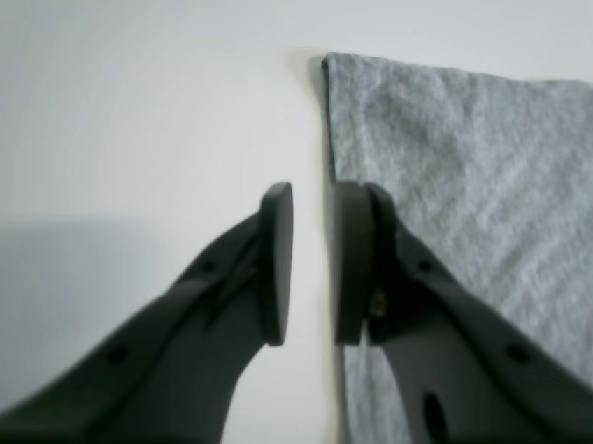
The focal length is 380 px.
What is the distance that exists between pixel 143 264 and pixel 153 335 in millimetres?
123

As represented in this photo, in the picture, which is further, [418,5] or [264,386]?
[418,5]

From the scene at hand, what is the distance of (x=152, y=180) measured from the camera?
0.188 meters

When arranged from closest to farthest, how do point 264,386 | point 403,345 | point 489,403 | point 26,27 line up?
point 489,403 < point 403,345 < point 264,386 < point 26,27

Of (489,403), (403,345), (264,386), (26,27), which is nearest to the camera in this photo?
(489,403)

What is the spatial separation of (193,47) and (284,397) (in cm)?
18.2

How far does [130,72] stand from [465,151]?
0.183 m

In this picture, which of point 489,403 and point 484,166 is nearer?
point 489,403

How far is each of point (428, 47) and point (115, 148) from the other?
0.181 meters

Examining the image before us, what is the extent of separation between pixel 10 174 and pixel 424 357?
0.198 m

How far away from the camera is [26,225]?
0.588 ft

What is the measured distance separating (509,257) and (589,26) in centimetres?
17.4

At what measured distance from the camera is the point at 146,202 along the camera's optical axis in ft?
0.607

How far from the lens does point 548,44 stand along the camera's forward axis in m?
0.232

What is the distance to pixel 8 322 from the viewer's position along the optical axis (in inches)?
6.64

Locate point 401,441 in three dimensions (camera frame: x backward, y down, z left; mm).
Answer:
(-166, 99, -47)

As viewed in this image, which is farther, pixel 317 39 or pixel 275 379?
pixel 317 39

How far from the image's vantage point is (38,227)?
0.180 metres

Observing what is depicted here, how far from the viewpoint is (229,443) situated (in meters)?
0.161

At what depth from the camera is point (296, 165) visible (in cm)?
19.5

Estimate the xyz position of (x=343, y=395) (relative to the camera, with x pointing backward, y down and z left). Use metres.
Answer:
(-0.170, 0.079, -0.021)

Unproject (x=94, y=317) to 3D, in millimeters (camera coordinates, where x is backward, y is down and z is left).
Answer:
(-171, 42, 88)

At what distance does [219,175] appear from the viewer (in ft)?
0.626
